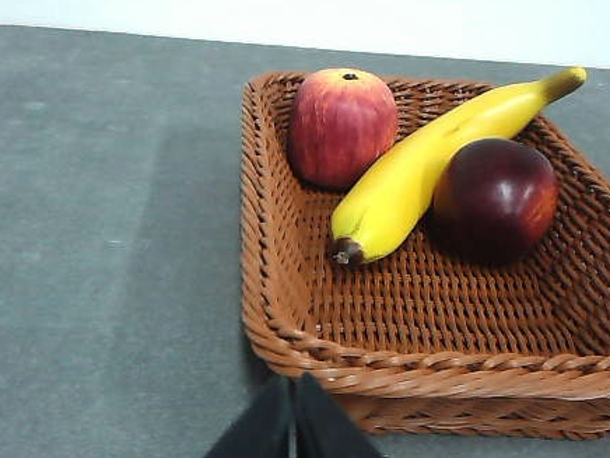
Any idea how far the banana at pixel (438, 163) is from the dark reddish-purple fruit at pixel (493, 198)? Roughly 5.1 centimetres
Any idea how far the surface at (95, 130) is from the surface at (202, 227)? Roughly 15.7 centimetres
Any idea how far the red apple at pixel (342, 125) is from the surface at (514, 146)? Roughly 9.9 centimetres
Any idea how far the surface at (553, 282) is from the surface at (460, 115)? Roughly 12.1 centimetres
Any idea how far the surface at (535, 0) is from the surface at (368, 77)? Roughly 39.9 centimetres
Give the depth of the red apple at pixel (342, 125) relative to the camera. Roughly 38.2 centimetres
